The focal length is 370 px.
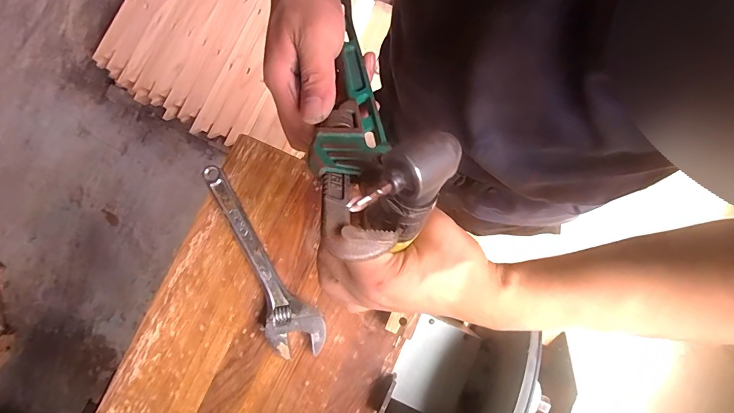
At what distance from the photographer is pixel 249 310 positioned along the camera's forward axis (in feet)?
1.636

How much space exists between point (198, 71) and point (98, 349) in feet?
3.285

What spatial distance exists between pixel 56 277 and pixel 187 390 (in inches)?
47.49

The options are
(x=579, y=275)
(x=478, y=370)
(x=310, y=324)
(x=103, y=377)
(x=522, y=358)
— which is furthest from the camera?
(x=103, y=377)

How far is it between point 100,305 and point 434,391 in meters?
1.229

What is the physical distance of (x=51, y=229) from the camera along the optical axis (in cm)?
136.5

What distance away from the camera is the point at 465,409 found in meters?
0.684

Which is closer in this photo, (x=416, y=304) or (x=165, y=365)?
(x=416, y=304)

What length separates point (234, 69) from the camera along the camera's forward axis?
3.802 feet

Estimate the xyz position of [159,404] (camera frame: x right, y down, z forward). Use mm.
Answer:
(-265, 254, 487)

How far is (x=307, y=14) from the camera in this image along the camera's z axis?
0.830ft

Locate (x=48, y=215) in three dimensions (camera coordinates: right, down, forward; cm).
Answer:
(-115.9, 3.2, 137.2)

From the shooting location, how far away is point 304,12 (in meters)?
0.253

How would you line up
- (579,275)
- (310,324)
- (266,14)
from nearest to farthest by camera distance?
(579,275) → (310,324) → (266,14)

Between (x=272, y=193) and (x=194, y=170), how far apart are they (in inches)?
42.90

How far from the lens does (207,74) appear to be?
1169mm

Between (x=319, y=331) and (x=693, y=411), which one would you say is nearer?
(x=319, y=331)

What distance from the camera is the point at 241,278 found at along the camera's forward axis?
50.5cm

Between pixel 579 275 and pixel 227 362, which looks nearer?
pixel 579 275

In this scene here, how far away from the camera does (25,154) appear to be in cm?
140.2

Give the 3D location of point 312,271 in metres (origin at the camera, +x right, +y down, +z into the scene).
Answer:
(-0.072, 0.086, 0.501)

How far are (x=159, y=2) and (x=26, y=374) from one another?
1.327 metres

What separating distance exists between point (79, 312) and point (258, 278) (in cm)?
120.8
